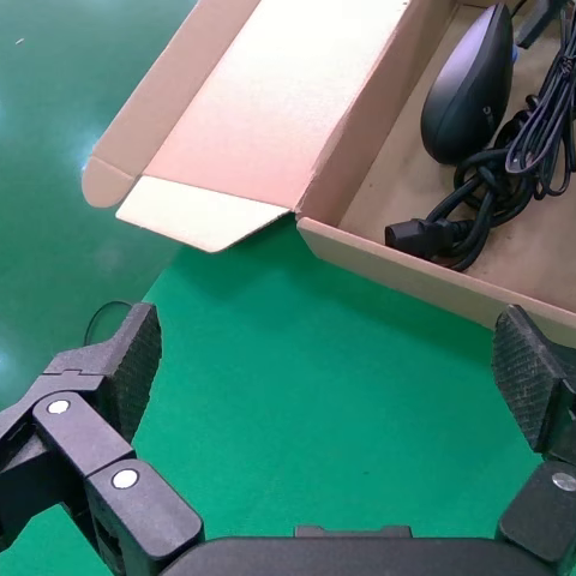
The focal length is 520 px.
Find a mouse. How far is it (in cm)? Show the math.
Position in the image: (466, 84)
Edges: (442, 67), (507, 104)
Apparent size = sqrt((507 - 442)**2 + (104 - 67)**2) = 75 px
True size ~ 4.7 cm
Distance from the camera = focal length * true size / apparent size = 520 * 4.7 / 75 = 32.6 cm
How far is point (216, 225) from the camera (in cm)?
35.6
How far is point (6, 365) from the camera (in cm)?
39.5
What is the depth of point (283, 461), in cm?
31.5
